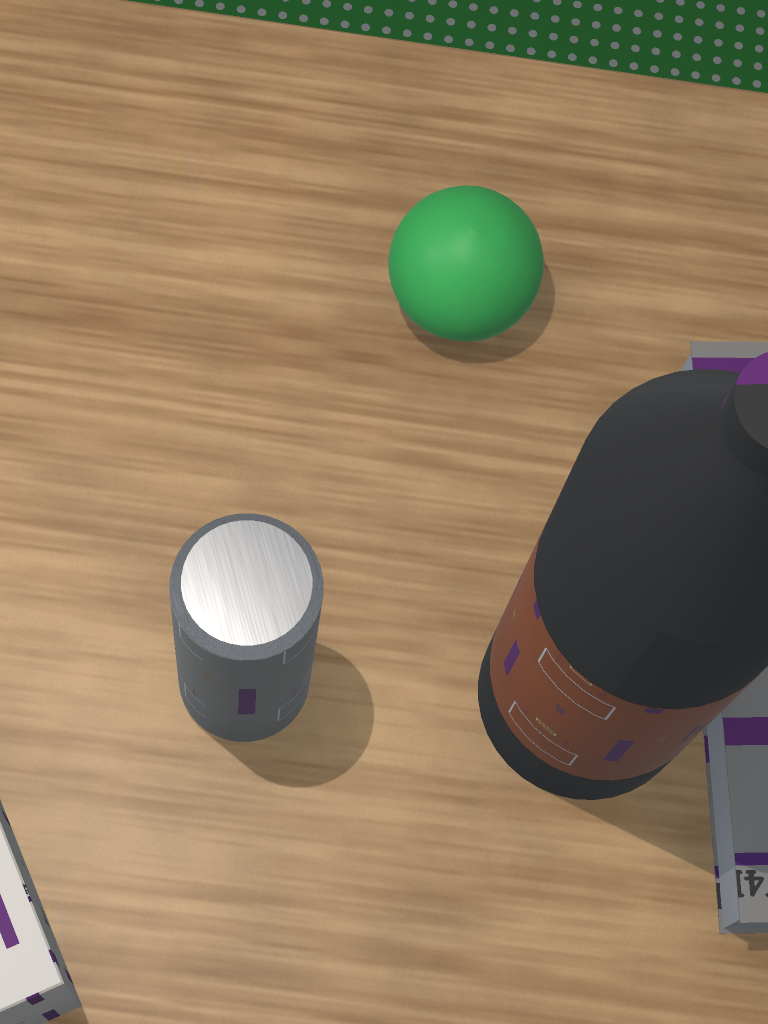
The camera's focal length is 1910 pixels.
farther from viewpoint the point at (628, 549) vs the ball seen at (466, 263)	the ball seen at (466, 263)
camera-to-can seen at (245, 624) distance	0.650 meters
point-to-point distance the ball seen at (466, 263)–the can seen at (245, 624)	0.209 meters
estimated depth of the point at (241, 647)	0.647 meters
depth to the point at (249, 619)	0.650 meters
the point at (519, 26) range from camera	1.848 meters
